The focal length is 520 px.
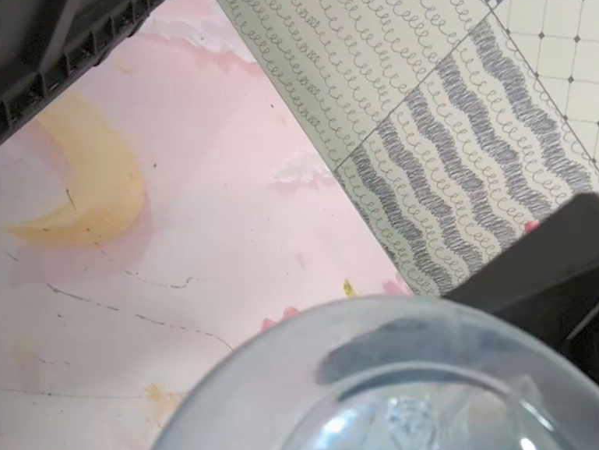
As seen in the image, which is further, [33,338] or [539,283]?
[33,338]

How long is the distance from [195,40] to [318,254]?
273mm

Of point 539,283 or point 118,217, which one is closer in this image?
point 539,283

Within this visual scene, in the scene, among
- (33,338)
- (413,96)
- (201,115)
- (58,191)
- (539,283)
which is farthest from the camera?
(413,96)

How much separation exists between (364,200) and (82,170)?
411mm

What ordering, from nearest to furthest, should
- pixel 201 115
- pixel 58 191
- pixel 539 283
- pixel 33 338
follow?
1. pixel 539 283
2. pixel 33 338
3. pixel 58 191
4. pixel 201 115

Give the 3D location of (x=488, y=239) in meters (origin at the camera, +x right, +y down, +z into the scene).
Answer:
(0.256, 0.017, 0.674)

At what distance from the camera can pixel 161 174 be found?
50.4cm

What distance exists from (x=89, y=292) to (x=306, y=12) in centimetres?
51.2

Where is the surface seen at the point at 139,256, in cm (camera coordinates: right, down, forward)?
(-11.6, 2.5, 43.7)

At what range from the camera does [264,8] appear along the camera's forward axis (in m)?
0.804

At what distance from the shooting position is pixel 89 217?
0.429 m

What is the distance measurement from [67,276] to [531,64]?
0.526 meters

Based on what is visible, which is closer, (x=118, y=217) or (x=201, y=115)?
(x=118, y=217)

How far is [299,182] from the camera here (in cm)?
64.0

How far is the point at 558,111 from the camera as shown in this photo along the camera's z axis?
598 millimetres

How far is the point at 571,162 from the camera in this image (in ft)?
1.962

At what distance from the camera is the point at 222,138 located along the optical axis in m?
0.592

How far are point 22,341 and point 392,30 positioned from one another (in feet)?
1.787

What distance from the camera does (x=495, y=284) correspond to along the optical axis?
4.63 inches

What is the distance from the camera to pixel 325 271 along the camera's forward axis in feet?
1.881

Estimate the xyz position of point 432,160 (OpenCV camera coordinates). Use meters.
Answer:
(0.183, -0.081, 0.700)

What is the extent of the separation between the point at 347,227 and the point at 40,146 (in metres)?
0.329
